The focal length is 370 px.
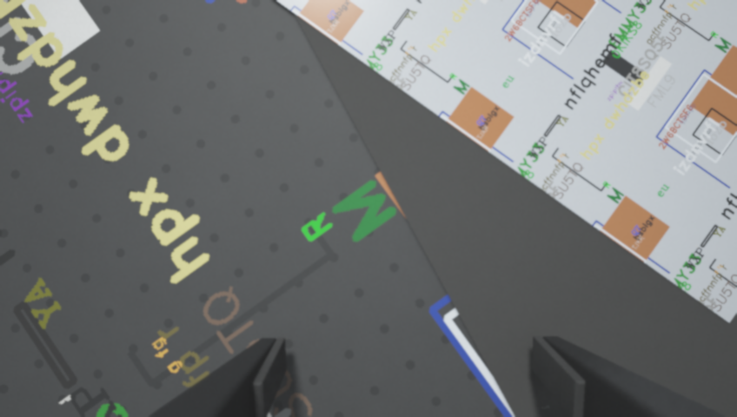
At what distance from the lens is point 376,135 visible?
11.4 centimetres

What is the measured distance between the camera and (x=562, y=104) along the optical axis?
113 mm

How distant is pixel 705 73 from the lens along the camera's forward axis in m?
0.113

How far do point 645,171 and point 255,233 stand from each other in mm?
121

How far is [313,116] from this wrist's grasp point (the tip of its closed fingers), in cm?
7.7

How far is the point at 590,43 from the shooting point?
114mm

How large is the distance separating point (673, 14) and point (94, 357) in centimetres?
20.8

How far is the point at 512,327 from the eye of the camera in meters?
0.112

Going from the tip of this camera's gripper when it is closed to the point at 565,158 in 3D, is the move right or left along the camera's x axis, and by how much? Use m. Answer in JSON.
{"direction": "right", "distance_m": 0.049}

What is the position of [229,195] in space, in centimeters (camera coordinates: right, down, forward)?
(-4.3, -0.4, 11.5)

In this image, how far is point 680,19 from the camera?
114 millimetres

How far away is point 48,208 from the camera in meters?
0.116

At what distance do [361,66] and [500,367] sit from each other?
101mm

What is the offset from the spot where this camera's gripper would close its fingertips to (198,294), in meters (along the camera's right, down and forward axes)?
(-0.064, -0.015, 0.007)

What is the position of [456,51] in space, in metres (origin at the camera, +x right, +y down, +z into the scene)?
(0.027, -0.049, 0.115)

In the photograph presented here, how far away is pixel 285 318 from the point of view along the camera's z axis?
0.373 ft

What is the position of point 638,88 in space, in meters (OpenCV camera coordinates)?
(0.083, -0.037, 0.113)

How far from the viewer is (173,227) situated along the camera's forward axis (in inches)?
4.54

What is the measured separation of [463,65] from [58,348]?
15.3 centimetres

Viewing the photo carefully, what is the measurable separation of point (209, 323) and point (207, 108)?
6.7 centimetres

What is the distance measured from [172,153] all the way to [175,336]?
5.7 centimetres
